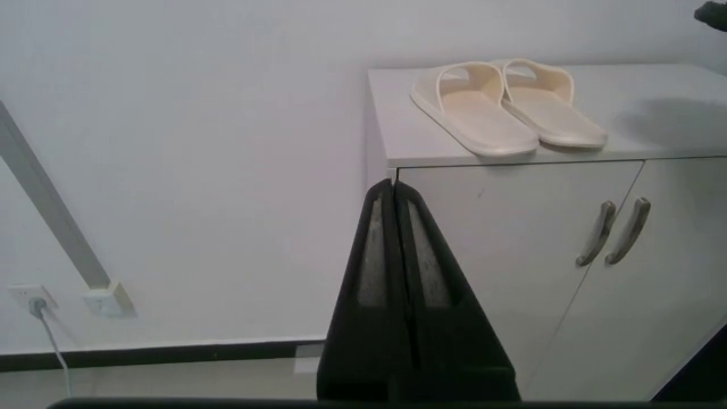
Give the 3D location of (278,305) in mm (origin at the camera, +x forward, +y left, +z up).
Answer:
(776, 172, -202)

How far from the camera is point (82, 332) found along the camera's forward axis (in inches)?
30.98

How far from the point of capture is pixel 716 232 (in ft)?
1.270

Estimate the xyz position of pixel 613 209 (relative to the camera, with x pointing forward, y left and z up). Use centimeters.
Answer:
(34.8, -24.2, -0.1)

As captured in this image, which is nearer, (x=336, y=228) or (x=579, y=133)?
(x=579, y=133)

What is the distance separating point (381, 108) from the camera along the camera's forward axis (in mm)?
379

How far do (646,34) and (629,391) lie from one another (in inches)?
21.63

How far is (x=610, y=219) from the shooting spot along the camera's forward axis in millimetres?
355

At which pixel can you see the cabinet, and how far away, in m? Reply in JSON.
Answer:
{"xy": [477, 227], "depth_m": 0.351}

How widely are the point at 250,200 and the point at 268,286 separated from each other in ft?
0.688

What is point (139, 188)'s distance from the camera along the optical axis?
1.931ft

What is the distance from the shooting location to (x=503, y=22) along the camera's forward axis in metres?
0.492

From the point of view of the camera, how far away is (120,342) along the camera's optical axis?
0.816m

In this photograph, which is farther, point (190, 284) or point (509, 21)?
point (190, 284)

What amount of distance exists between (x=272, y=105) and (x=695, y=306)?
0.620 metres

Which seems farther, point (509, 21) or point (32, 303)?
point (32, 303)

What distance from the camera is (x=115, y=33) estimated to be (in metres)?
0.461

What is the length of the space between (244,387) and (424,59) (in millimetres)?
771
